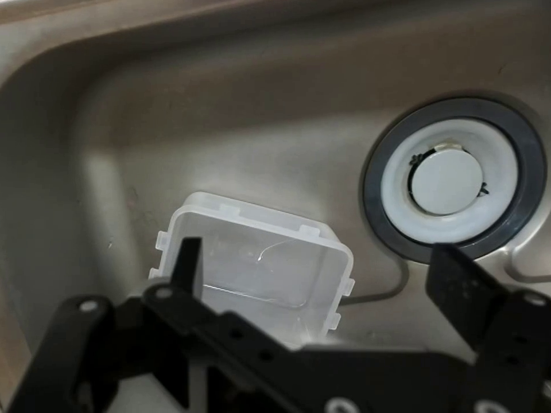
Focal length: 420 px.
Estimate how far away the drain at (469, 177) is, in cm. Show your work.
True span ≈ 19.0 cm
Edge pixels: (362, 187), (545, 170)
Span in pixels = sqrt((545 - 362)^2 + (187 - 170)^2) = 184 px
Distance = focal length * true span / span in pixels = 420 * 19.0 / 184 = 43.4 cm
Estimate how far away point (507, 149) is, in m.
0.446
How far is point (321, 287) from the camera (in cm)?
48.3
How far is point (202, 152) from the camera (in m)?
0.435
